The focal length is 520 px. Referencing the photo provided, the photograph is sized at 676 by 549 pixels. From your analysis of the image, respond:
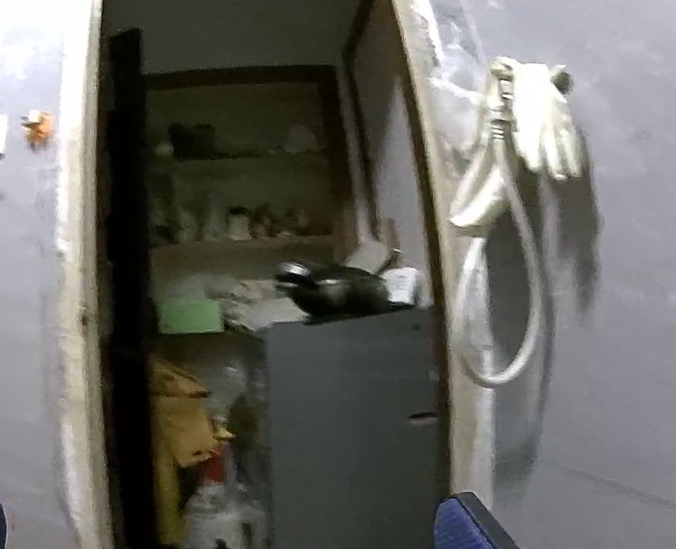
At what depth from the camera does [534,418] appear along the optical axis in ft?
2.969

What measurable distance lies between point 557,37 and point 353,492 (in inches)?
42.73

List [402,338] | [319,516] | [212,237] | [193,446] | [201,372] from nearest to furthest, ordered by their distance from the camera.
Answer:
[319,516], [402,338], [193,446], [201,372], [212,237]

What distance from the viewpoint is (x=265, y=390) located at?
119.0 centimetres

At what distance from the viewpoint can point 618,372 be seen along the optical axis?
0.675 meters

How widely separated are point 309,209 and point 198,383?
2.886 ft

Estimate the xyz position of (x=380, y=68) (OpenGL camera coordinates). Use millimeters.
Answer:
(189, 762, -1817)

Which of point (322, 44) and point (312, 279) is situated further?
point (322, 44)

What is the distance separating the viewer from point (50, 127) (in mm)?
839

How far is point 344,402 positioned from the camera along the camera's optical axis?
1233 millimetres

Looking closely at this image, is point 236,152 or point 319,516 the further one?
point 236,152

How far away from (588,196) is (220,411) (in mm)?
1556

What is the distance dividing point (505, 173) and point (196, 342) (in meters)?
1.484

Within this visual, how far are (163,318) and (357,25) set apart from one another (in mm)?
1447

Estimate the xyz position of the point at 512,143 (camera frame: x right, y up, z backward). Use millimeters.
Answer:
(301, 222, -820)

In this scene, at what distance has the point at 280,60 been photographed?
2.275 m

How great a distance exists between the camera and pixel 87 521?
74.7cm

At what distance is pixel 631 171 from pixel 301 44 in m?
1.852

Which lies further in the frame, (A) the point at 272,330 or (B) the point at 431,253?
(A) the point at 272,330

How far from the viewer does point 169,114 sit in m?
2.216

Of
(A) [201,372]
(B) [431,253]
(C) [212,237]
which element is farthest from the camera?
(C) [212,237]

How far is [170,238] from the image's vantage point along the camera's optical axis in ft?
6.891

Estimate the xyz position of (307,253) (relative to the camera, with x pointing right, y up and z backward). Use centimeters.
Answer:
(-12.8, 8.8, -221.6)
